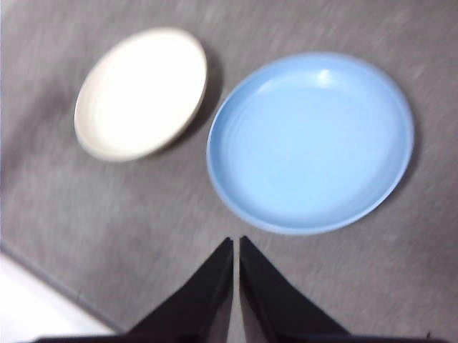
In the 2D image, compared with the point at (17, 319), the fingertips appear higher.
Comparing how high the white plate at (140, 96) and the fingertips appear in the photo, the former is higher.
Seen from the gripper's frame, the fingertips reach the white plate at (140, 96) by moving 13.2 cm left, 0.6 cm up and 35.6 cm forward.
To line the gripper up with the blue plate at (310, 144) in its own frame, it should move 8.0 cm right and 2.5 cm down.
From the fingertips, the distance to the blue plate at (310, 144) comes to 23.7 cm.
